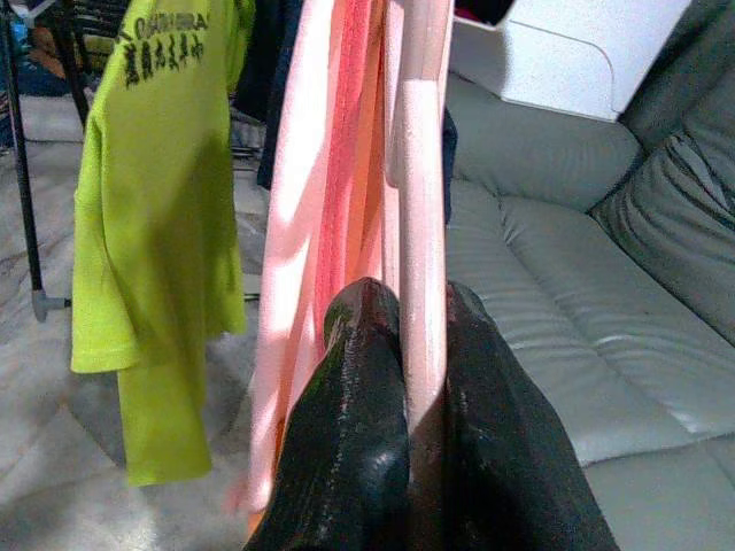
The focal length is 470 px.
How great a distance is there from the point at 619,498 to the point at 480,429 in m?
0.50

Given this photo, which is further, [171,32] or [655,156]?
[655,156]

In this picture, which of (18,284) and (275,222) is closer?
(275,222)

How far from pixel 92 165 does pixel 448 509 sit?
36.5 centimetres

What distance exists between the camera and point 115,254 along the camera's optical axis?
0.38 meters

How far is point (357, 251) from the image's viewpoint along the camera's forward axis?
15.6 cm

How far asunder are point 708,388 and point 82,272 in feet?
2.48

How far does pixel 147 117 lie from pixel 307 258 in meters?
0.31

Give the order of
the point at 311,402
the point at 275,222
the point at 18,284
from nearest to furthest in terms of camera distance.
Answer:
the point at 311,402, the point at 275,222, the point at 18,284

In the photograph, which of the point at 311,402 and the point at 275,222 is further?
the point at 275,222

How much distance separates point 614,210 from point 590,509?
99.4cm

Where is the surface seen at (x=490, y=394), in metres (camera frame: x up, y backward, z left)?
(-0.016, -0.061, -0.016)

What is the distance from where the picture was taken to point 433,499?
62 mm

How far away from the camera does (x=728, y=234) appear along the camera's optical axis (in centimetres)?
78.3

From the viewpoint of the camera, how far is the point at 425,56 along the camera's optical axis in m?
0.07

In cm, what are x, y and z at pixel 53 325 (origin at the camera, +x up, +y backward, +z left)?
(-10.7, -92.9, 63.6)

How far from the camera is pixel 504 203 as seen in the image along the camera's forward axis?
88.1 centimetres

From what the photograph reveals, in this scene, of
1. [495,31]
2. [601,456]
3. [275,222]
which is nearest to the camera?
[275,222]

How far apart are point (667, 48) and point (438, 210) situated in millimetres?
1204

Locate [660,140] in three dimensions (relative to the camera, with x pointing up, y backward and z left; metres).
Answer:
(0.269, -0.939, -0.596)

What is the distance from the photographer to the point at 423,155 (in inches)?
2.79

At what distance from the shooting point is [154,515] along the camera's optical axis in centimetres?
71.8

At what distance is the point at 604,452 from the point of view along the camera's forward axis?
0.48m
